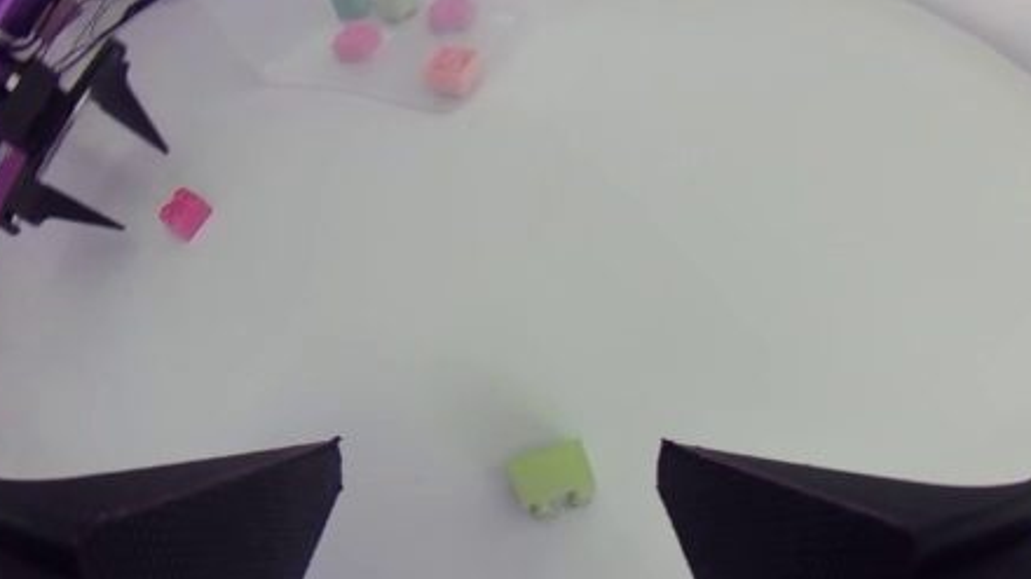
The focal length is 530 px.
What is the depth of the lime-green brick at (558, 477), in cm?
20.8
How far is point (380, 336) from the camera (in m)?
0.283
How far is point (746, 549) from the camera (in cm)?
7.1
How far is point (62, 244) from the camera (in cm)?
40.2
